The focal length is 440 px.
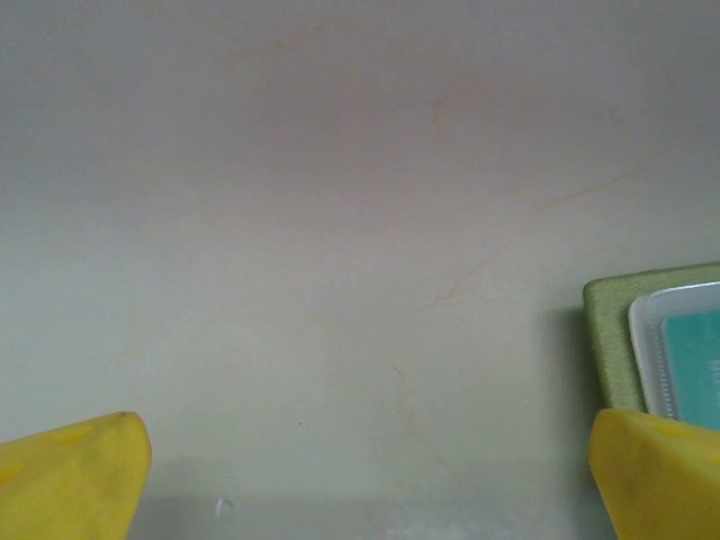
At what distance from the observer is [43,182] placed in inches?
5.13

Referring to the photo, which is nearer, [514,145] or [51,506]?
[51,506]

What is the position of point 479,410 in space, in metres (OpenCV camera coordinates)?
(0.034, 0.040, 0.124)

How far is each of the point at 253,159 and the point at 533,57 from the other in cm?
9.0

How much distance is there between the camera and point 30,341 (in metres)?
0.126

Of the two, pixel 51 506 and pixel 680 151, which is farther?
pixel 680 151

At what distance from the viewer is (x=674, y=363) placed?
111mm

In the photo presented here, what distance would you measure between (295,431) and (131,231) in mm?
75

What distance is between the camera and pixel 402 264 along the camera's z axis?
0.419 ft

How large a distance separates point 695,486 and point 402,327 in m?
0.074

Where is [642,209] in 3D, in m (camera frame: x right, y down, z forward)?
(0.083, -0.018, 0.129)

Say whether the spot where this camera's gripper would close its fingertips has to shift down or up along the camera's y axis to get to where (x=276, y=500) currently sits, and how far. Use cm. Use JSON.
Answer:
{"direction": "down", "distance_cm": 2.9}

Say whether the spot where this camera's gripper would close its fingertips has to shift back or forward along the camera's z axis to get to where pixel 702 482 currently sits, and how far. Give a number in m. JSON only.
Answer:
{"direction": "back", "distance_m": 0.030}

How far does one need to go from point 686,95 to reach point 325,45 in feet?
0.362

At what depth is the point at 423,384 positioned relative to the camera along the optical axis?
12.5 centimetres

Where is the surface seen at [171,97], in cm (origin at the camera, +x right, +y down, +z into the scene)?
(-5.7, -5.2, 13.3)

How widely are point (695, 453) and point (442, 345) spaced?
0.064 m

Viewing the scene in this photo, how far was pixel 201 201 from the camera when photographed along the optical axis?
5.10 inches

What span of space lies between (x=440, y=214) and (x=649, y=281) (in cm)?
5.9

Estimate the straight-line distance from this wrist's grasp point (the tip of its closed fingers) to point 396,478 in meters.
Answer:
0.038

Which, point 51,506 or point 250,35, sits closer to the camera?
point 51,506

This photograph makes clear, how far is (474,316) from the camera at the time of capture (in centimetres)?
12.6

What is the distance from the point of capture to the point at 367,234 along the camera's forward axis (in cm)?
12.9

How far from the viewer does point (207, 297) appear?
0.127 m

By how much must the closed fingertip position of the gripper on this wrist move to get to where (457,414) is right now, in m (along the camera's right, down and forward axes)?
(0.026, 0.006, 0.030)
